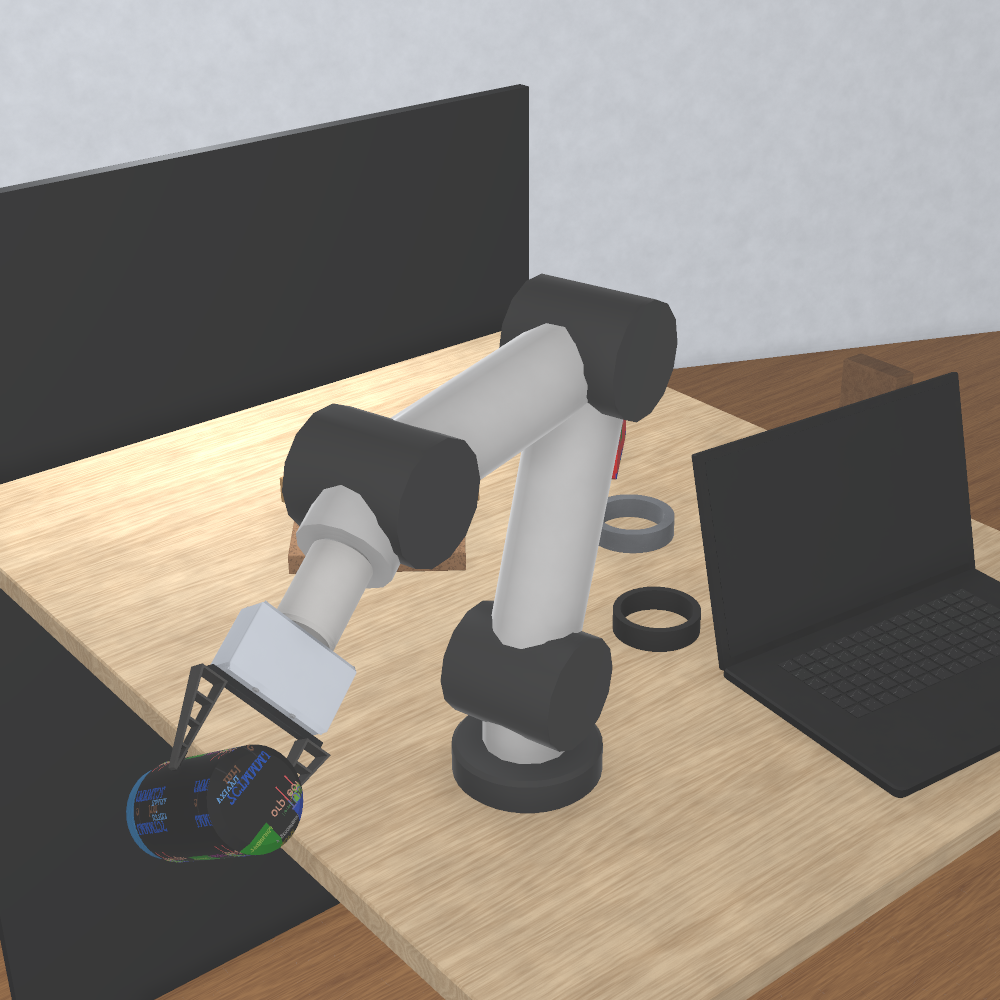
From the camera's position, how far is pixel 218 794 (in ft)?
3.478

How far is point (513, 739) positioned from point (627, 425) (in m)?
0.803

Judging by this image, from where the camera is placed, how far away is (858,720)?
154.4 cm

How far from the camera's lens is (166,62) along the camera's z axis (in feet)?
12.940

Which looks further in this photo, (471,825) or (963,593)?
(963,593)

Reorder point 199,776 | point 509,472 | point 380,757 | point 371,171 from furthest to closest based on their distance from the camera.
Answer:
point 371,171 > point 509,472 > point 380,757 > point 199,776

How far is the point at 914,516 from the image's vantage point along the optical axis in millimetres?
1738

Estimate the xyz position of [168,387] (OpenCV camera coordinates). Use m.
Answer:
(-0.430, -0.146, 2.132)

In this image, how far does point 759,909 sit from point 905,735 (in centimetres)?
27.7

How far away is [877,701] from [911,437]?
30.7 centimetres

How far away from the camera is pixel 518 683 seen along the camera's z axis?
1.398 meters

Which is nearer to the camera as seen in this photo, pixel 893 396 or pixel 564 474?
pixel 564 474

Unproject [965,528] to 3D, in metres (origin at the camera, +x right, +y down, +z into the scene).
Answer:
(0.505, 0.031, 1.782)

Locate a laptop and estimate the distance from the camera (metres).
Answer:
(858, 584), 1.707 metres

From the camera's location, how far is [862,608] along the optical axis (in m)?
1.715

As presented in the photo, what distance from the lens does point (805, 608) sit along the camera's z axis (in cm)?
167.2

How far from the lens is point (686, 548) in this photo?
1.868 meters

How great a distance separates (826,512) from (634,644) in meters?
0.237
